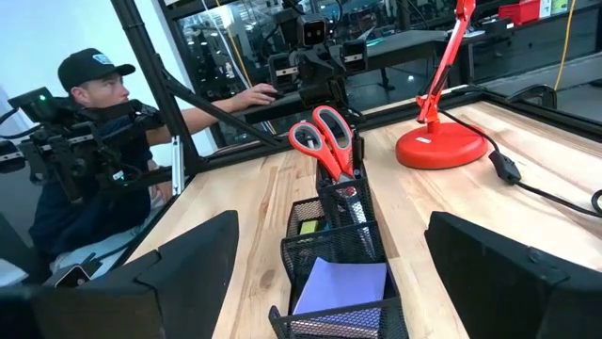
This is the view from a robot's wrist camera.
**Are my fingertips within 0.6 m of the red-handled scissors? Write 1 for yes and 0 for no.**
1

